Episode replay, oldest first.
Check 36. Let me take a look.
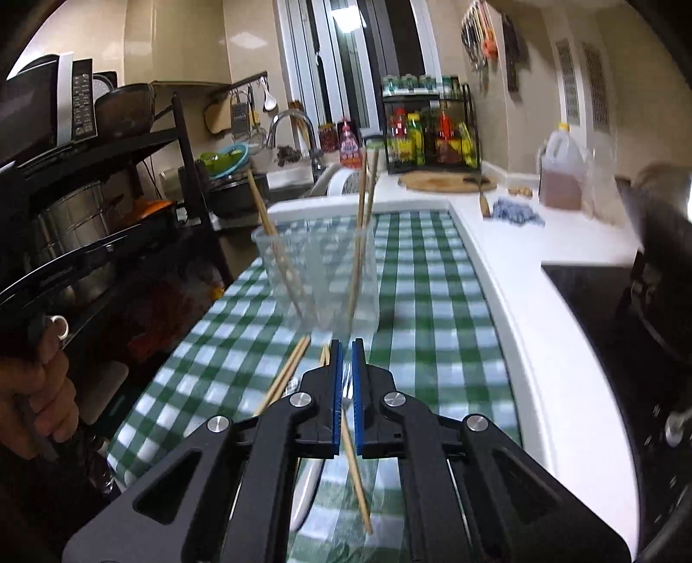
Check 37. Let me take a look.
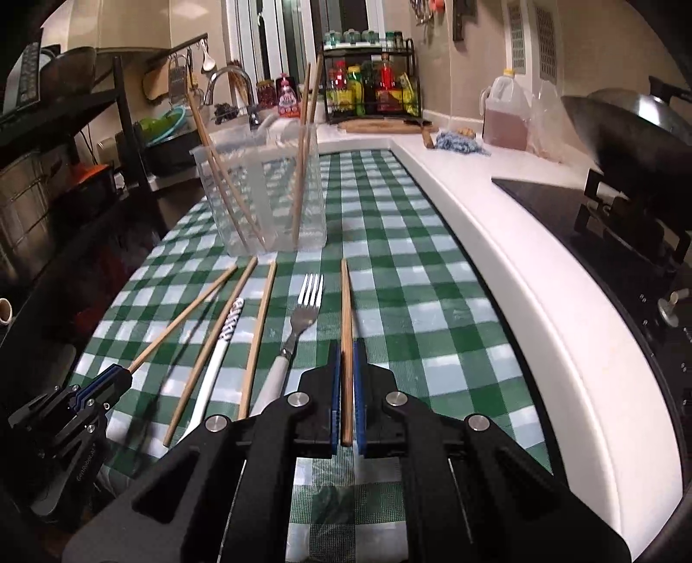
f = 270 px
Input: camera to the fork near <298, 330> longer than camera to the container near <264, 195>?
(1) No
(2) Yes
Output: 1
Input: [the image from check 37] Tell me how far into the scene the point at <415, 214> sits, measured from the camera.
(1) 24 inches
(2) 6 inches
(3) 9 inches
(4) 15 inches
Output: 4
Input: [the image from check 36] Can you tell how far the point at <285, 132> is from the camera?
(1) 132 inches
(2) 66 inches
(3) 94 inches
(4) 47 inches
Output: 4
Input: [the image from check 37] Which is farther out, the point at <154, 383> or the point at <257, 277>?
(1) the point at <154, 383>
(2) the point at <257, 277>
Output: 2
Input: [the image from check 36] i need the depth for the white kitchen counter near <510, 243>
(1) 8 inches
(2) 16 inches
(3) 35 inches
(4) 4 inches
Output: 2
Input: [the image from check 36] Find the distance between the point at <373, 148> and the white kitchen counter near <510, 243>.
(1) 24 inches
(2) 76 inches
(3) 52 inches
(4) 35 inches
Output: 4
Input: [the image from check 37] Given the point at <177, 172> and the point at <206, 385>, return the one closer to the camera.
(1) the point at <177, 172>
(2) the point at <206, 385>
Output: 2
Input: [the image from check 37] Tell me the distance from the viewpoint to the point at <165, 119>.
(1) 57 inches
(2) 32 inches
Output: 2
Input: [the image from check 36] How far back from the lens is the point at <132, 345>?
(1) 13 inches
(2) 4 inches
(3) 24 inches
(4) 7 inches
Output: 3
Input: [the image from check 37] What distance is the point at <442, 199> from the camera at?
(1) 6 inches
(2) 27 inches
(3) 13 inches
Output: 3
